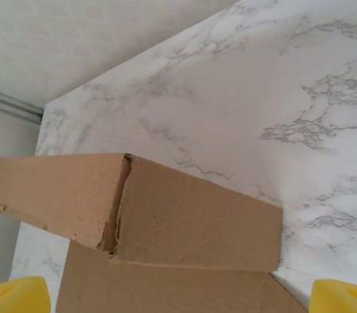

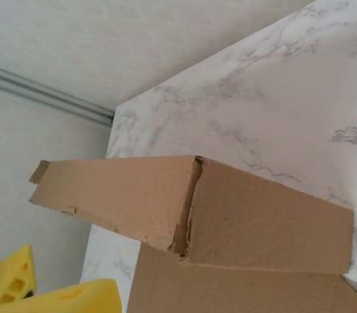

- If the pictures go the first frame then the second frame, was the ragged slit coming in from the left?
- yes
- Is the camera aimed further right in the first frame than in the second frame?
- yes
